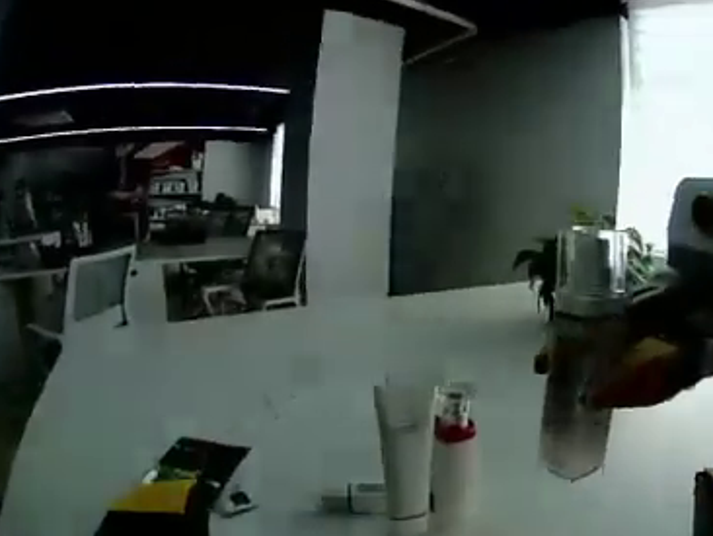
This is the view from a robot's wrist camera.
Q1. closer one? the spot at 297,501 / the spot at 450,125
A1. spot at 297,501

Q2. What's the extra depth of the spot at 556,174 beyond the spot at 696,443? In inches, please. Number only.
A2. 86.7

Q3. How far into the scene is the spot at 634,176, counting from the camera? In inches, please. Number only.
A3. 84.6

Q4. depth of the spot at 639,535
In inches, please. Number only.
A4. 11.7

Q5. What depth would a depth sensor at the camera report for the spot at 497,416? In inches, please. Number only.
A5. 23.9

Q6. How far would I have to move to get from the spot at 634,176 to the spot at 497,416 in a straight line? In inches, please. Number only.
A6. 91.6

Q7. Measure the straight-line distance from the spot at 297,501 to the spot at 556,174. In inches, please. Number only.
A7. 111.4

